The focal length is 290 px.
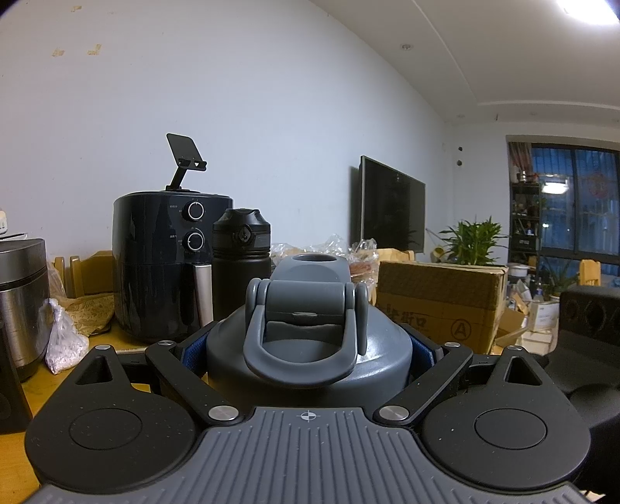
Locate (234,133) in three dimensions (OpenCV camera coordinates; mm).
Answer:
(-289, -506, 1033)

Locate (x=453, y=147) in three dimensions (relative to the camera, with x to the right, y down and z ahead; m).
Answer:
(1.659, -1.296, 2.807)

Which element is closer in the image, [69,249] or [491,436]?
[491,436]

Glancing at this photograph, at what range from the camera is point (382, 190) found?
1.689 meters

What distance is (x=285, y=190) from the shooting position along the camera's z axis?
4.128ft

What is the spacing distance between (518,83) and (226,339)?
115.60 inches

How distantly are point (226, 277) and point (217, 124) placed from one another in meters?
0.886

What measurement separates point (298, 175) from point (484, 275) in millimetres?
1041

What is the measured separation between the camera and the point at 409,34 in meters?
1.425

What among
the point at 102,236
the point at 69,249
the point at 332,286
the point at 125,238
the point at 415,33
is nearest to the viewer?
the point at 332,286

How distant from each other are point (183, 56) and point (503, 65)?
229.1 centimetres

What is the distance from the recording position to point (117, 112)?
0.693 metres

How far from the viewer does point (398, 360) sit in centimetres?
9.3

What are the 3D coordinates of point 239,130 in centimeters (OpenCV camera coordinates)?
(-27.2, -52.5, 104.9)

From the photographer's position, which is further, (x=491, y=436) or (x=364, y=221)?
(x=364, y=221)

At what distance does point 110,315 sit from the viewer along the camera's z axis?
56.1 cm

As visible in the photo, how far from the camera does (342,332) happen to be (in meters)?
0.098

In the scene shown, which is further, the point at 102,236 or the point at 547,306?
the point at 547,306

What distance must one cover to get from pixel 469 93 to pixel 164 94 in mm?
2588

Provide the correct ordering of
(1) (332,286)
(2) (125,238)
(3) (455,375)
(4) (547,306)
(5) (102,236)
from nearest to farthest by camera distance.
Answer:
(3) (455,375) < (1) (332,286) < (2) (125,238) < (5) (102,236) < (4) (547,306)

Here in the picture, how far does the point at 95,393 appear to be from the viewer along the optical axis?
57 mm

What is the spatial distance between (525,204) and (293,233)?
2801 mm

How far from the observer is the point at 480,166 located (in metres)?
2.645
